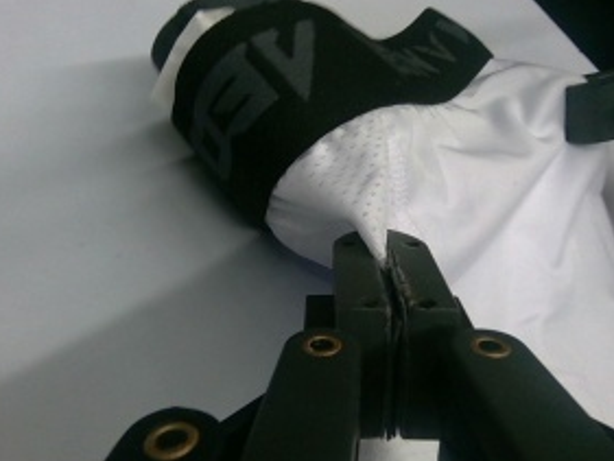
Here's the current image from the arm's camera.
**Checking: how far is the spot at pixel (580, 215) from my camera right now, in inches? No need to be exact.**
Looks like 8 inches.

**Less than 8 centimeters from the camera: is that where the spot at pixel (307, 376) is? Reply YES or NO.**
YES

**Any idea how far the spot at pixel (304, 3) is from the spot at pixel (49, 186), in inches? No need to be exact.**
It comes to 3 inches.

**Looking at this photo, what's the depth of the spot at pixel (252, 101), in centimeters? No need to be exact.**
Somewhere near 10 centimeters.

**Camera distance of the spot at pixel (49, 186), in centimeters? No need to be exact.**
Maybe 12 centimeters.

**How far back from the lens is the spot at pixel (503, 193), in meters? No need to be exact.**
About 0.16 meters from the camera.

